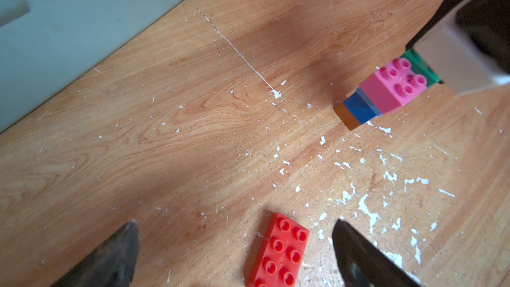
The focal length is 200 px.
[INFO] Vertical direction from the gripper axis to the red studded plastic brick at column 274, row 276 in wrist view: down
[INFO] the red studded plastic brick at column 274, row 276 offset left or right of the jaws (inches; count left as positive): -1.3
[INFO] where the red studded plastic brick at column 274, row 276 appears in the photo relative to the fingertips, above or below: below
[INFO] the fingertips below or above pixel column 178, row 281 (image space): above
